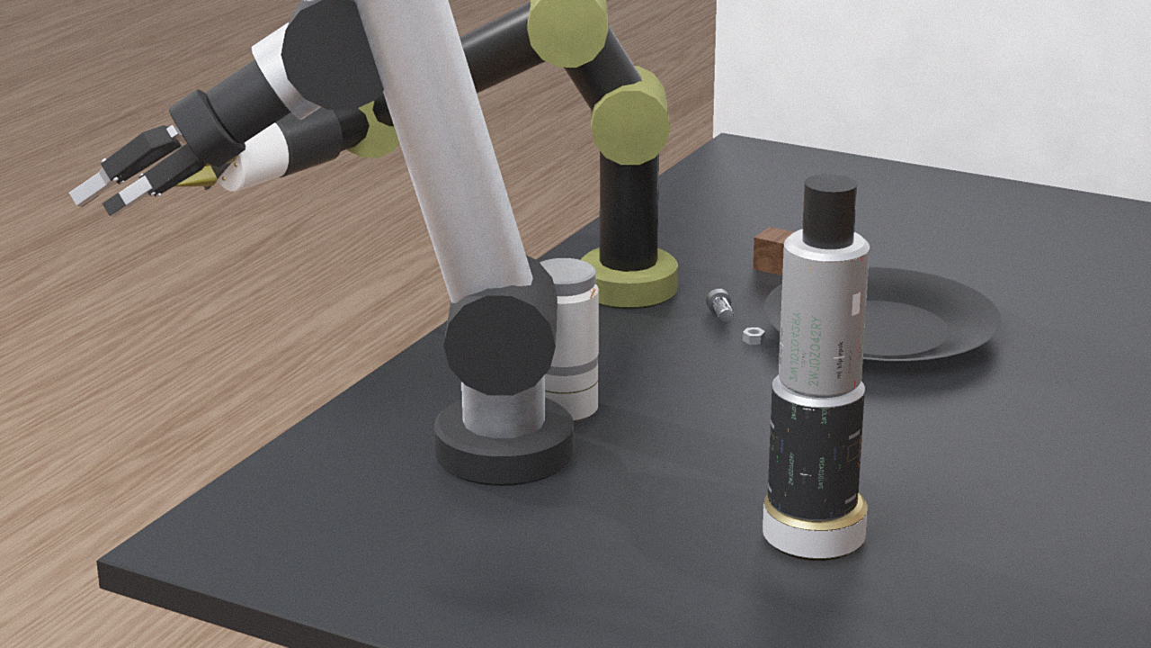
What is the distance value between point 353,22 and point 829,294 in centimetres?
44.7

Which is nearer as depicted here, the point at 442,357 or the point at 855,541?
the point at 855,541

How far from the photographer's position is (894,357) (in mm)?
1969

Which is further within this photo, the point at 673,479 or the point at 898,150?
the point at 898,150

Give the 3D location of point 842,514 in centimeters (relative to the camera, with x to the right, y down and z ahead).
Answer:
(21.6, 15.4, 162.3)

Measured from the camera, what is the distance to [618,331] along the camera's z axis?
80.90 inches

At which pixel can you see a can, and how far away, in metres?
(815, 454), 1.594 metres

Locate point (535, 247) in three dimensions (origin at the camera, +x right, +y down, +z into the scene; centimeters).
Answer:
(-8.4, -15.9, 420.8)

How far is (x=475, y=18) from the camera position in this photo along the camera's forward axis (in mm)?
5862

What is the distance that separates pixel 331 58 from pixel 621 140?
0.463 metres

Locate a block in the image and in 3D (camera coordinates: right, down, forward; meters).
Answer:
(770, 250), at (0.212, -0.080, 2.188)

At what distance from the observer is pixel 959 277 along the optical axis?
2.184 meters

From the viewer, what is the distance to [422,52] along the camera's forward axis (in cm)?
162.1

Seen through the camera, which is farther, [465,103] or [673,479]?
[673,479]

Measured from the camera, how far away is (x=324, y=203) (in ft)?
14.606

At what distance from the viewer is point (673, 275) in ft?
6.959

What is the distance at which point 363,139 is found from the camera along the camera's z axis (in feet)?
7.314

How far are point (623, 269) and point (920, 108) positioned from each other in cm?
57.9

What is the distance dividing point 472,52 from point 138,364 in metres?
1.776
